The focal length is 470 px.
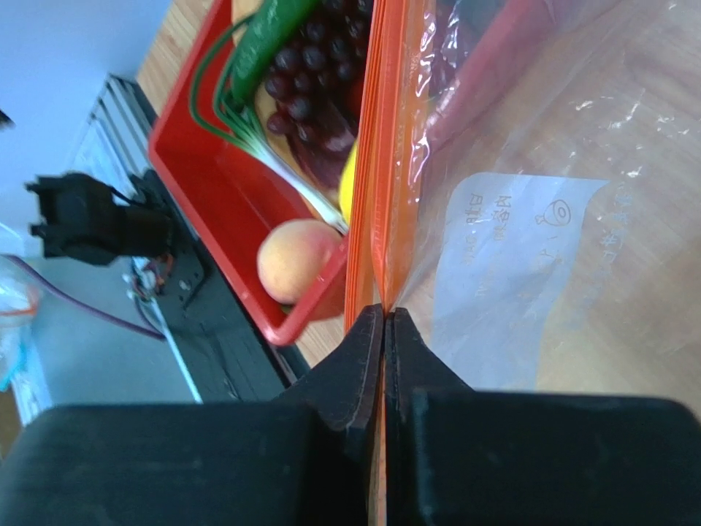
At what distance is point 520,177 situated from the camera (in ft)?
1.094

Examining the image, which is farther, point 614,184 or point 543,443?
point 614,184

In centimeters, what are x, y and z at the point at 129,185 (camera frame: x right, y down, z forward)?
(-30.7, -10.8, 67.8)

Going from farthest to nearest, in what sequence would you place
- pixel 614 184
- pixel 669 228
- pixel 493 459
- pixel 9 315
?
pixel 9 315
pixel 614 184
pixel 669 228
pixel 493 459

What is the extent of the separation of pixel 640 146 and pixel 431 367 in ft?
0.900

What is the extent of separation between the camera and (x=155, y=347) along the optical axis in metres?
0.624

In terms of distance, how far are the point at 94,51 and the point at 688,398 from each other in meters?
0.818

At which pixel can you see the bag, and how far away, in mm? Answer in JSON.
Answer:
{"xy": [580, 220], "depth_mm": 308}

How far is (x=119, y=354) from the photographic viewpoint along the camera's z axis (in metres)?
0.681

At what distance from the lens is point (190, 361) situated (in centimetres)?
57.3

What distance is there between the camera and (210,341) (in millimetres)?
551

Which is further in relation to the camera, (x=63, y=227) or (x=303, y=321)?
(x=63, y=227)

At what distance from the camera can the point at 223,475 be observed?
0.104 ft

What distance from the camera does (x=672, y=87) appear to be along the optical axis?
277 millimetres

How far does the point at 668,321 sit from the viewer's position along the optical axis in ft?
0.897

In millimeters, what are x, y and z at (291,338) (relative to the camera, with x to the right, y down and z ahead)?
(-45, 59, 370)

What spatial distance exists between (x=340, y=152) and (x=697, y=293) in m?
0.285

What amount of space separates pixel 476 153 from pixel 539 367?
0.529 ft
